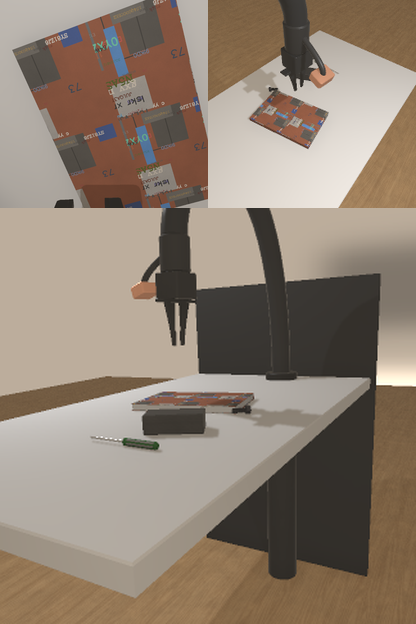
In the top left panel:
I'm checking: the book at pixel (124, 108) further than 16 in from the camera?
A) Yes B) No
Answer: B) No
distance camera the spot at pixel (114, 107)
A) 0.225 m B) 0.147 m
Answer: A) 0.225 m
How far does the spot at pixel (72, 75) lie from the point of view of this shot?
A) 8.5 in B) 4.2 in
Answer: A) 8.5 in
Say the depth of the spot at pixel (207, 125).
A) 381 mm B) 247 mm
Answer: B) 247 mm
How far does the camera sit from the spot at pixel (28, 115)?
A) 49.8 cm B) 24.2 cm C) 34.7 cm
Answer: B) 24.2 cm
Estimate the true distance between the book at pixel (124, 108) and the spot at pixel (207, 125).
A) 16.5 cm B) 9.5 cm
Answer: B) 9.5 cm
